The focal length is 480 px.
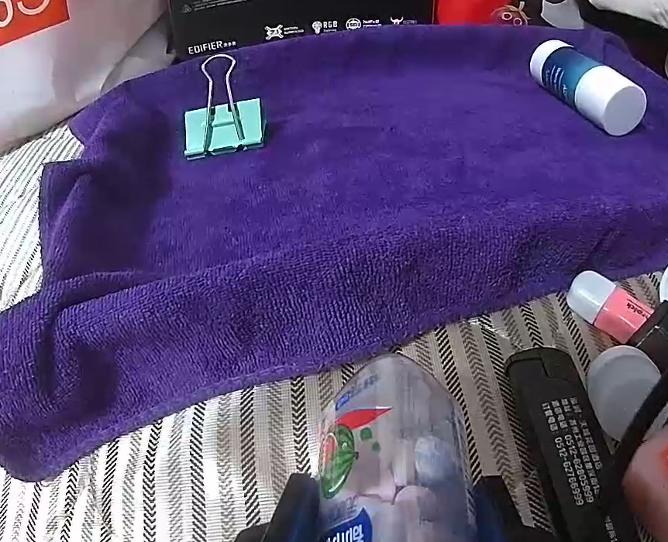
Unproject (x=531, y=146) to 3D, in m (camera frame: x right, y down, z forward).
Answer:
(0.098, -0.068, 0.225)

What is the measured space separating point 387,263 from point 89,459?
0.11m

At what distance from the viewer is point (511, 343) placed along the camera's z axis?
0.482 feet

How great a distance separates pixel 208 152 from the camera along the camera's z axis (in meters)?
0.24

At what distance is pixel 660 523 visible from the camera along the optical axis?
88mm

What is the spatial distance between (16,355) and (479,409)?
0.454 feet

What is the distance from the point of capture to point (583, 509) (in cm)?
9.6

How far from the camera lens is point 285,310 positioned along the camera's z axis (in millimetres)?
133

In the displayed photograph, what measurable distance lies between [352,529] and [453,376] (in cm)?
6.7

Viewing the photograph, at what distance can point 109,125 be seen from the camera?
8.65 inches

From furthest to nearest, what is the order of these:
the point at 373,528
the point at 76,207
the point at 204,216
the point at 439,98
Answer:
the point at 439,98 > the point at 204,216 > the point at 76,207 > the point at 373,528

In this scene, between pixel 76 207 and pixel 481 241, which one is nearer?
pixel 481 241

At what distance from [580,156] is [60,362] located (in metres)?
0.24

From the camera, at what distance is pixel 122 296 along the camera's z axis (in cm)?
12.7

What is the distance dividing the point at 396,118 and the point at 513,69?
111 mm

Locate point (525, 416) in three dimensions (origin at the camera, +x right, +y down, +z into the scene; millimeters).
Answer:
(53, 40, 120)

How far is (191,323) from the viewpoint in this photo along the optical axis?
0.427 feet

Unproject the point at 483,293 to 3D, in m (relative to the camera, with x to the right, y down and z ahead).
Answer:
(0.047, 0.007, 0.147)

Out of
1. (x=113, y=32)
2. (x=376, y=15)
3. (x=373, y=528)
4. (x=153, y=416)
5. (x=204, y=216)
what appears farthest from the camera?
(x=376, y=15)

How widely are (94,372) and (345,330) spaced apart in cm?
7.8

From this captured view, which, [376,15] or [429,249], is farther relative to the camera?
[376,15]

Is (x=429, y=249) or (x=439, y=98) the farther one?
(x=439, y=98)

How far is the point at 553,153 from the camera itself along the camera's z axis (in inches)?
8.68
